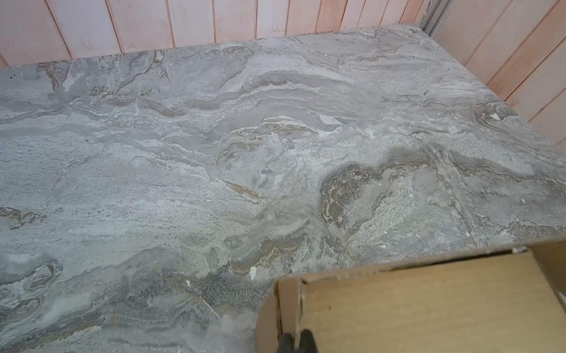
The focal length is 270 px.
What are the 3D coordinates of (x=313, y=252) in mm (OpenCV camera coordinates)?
(34, 80, 292)

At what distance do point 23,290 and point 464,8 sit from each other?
2.857 ft

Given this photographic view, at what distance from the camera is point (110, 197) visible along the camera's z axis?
295 millimetres

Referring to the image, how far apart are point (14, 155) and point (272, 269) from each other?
0.980 ft

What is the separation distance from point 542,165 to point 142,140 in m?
0.634

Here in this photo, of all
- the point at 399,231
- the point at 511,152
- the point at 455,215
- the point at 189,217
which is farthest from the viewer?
the point at 511,152

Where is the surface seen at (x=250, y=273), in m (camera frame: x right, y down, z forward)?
(-0.032, 0.092, 0.270)

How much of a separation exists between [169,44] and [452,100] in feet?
1.680

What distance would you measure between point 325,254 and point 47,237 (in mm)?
270

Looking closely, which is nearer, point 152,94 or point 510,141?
point 152,94

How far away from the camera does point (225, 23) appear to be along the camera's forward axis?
47.1 centimetres

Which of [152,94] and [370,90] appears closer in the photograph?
[152,94]

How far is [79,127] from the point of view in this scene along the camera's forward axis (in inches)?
13.35

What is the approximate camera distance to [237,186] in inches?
12.79

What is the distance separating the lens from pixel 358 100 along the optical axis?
18.04 inches

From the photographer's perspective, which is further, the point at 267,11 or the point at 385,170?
the point at 267,11

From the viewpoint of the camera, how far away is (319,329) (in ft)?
0.406

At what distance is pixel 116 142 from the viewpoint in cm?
33.4

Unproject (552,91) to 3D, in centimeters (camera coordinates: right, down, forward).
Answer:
(53.9, -15.8, 51.8)

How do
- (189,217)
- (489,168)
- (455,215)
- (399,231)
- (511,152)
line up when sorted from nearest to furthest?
1. (189,217)
2. (399,231)
3. (455,215)
4. (489,168)
5. (511,152)

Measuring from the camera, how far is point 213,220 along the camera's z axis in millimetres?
296

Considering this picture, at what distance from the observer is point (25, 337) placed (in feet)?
0.713

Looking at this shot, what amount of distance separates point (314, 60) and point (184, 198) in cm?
33.8
